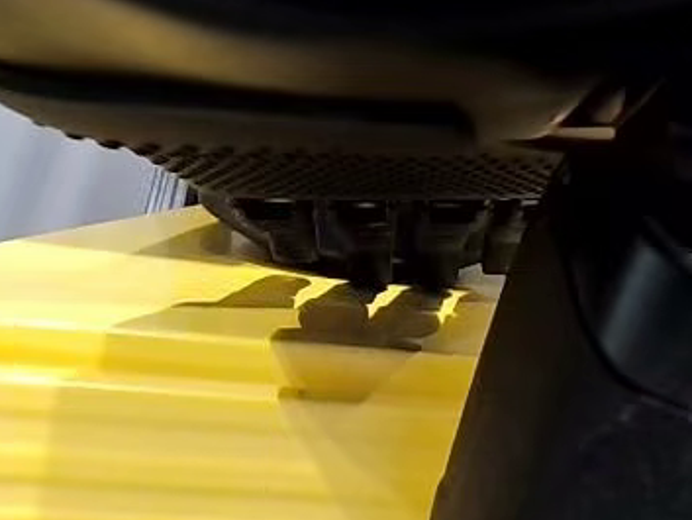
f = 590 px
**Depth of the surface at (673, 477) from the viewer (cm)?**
Approximately 6.2 cm

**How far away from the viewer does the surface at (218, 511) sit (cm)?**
Approximately 10.9 cm

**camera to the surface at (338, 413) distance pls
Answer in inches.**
Approximately 4.2 in

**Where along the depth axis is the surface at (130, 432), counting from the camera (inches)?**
Approximately 4.3 in

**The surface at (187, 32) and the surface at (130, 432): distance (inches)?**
Approximately 3.1 in

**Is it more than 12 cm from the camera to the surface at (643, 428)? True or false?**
False

